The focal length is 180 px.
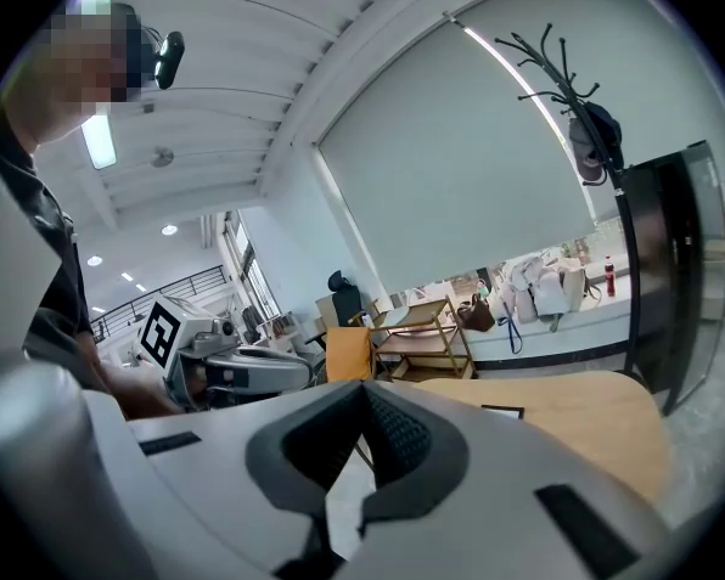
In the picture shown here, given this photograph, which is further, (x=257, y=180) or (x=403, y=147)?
(x=257, y=180)

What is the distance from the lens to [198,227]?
516.2 centimetres

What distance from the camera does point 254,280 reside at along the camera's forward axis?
4.676 m

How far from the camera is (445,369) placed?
1391mm

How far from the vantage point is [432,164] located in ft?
3.710

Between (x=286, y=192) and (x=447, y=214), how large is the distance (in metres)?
1.798

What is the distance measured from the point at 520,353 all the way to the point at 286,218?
8.769 feet

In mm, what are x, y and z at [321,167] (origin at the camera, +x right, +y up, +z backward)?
(-424, 1273, -1694)

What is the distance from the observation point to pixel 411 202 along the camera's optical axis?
4.409ft

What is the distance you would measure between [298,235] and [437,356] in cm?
195.4

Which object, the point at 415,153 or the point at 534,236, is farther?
the point at 415,153

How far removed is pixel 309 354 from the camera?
2.516m

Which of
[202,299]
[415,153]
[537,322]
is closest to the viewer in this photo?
[537,322]

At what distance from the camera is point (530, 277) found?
2.812 feet

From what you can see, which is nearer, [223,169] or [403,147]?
[403,147]

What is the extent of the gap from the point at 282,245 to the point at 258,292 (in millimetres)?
3093

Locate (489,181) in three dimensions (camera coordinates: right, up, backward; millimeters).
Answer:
(808, 697, -941)

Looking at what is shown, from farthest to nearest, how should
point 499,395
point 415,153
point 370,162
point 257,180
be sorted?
point 257,180 > point 370,162 > point 415,153 > point 499,395

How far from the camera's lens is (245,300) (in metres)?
5.555

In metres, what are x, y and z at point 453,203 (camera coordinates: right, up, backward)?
(0.634, 0.611, -1.154)

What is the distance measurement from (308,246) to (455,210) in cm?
154.5

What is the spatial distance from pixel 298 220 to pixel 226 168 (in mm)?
1117

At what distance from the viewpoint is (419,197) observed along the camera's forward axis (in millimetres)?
1292
